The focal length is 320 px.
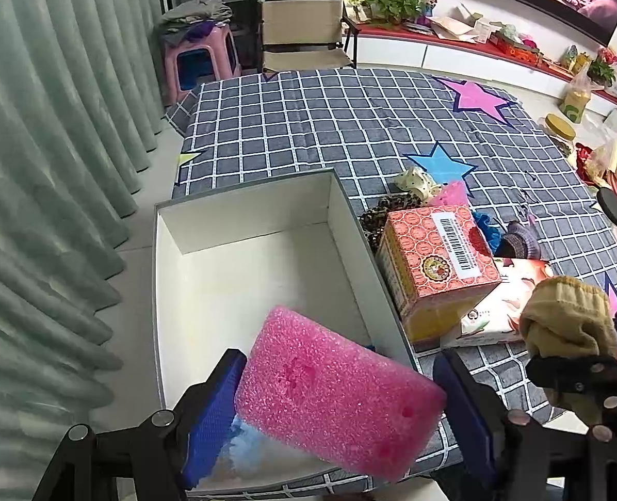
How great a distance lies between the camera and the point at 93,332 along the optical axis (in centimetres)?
77.7

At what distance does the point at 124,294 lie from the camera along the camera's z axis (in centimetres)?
95.5

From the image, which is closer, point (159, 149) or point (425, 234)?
point (425, 234)

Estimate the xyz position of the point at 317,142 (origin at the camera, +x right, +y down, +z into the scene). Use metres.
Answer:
(0.012, -0.179, 0.502)

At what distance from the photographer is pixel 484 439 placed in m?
0.061

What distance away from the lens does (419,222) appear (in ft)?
0.774

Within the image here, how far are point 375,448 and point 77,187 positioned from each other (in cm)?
102.2

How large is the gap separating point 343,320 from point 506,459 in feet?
0.942

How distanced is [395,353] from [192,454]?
219 millimetres

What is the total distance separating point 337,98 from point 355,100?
0.036 m

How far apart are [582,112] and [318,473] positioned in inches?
111.90

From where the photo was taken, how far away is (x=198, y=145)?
1.655 ft

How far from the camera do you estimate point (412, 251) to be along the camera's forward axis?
222mm

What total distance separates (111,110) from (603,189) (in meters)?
1.529

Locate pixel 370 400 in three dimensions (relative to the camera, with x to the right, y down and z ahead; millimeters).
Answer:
(19, 48, 92)

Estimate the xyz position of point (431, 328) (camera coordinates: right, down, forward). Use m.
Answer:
(0.115, 0.073, 0.277)

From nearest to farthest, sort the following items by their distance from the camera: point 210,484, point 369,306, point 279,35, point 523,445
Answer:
point 523,445 < point 210,484 < point 369,306 < point 279,35

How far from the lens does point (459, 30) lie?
1.455 meters

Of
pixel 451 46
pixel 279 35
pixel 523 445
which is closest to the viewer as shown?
pixel 523 445

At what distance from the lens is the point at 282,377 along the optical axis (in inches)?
3.75

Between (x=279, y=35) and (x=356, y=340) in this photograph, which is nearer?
(x=356, y=340)

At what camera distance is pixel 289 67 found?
1.249 meters

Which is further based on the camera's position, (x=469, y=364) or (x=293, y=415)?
(x=469, y=364)
